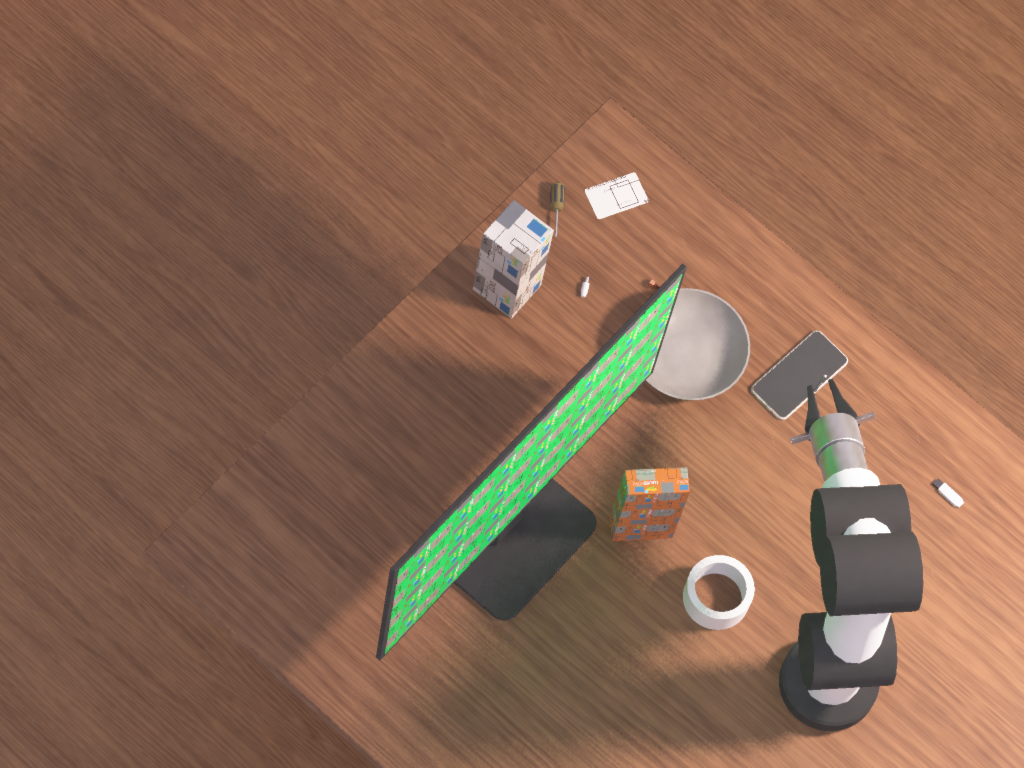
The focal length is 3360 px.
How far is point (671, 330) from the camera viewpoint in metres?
5.064

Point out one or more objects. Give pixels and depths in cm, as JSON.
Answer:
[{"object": "card", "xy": [616, 195], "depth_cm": 514.8}]

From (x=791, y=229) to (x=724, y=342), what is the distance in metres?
1.009

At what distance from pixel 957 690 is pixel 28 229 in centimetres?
194.3

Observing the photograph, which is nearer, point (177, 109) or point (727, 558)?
point (727, 558)

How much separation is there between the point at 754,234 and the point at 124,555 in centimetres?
126.9

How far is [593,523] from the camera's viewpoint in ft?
16.165

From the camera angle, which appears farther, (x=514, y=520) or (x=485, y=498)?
(x=514, y=520)

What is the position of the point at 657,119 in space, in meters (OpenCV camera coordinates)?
(0.264, -0.479, 6.090)

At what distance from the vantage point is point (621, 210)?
16.860ft

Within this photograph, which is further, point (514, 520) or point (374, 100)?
point (374, 100)

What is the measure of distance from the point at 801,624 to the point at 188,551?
89.1 cm

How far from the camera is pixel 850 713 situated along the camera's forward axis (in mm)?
4822

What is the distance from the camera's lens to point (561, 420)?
4.594 meters

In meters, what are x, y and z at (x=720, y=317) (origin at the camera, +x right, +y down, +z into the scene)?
(0.314, -0.100, 5.062)

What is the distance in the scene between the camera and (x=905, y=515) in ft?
15.038

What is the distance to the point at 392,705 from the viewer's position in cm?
480.3

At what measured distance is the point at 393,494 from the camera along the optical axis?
4928 millimetres
